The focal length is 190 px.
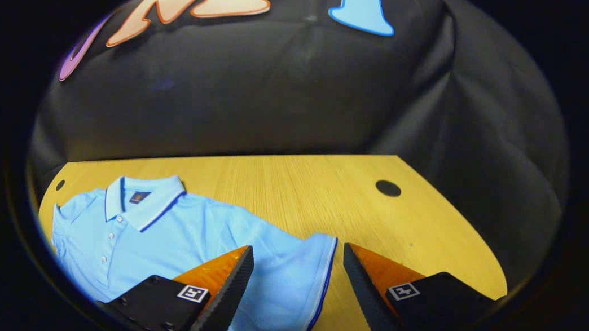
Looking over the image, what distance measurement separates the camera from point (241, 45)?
0.237m

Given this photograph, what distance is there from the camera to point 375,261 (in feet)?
0.326

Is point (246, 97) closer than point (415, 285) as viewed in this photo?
No

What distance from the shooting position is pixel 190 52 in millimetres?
215

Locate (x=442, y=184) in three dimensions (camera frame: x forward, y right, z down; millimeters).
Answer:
(574, 626, 89)

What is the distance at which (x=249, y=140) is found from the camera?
1.166 ft

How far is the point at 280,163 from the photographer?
347mm

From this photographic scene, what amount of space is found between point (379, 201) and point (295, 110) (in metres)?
0.246

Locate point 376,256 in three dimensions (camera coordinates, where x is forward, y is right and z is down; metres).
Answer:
(0.107, 0.060, 0.076)

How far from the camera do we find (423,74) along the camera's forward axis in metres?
0.356

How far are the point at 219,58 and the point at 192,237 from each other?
0.315m

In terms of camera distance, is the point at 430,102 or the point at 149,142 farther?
the point at 430,102

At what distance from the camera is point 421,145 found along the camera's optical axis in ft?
1.662

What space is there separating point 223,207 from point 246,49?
29.5 centimetres

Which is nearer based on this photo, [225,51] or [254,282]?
[254,282]

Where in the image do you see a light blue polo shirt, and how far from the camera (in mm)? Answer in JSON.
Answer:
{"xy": [176, 238], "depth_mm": 161}

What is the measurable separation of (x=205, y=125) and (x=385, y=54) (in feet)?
1.414

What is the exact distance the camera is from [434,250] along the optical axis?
6.89 inches

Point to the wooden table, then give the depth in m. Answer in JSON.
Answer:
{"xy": [300, 187], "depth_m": 0.288}
